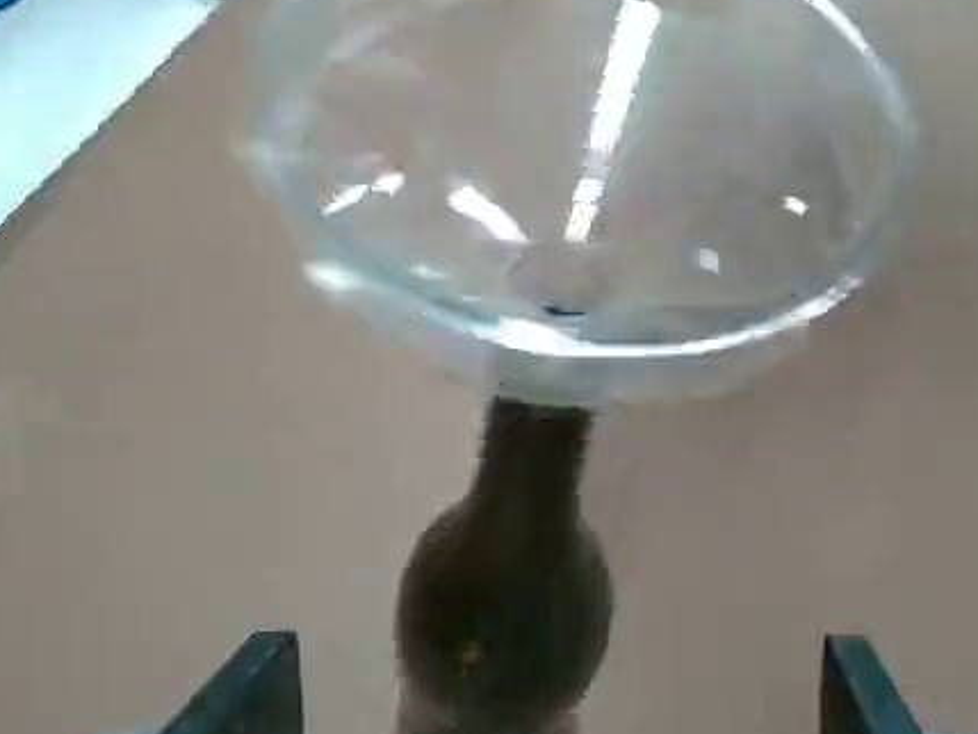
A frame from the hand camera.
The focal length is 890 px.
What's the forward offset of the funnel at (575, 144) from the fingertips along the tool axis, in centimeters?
5.9 centimeters
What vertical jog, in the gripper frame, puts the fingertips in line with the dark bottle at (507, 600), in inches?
Down 1.7 inches
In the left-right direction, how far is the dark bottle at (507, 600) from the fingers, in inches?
Left 1.1 inches
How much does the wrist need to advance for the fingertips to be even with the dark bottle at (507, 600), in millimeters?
128 millimeters
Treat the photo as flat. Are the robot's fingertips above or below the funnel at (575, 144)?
Below
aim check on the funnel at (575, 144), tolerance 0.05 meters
No
